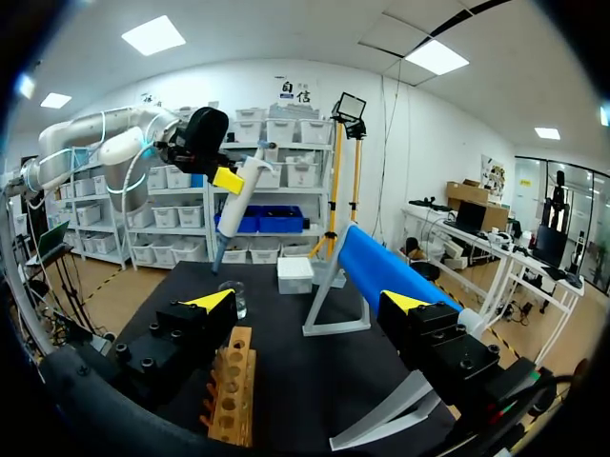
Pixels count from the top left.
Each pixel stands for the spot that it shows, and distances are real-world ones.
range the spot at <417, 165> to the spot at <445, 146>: 2.4 feet
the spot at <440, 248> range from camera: 7.6 feet
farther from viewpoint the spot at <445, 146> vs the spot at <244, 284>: The spot at <445, 146>
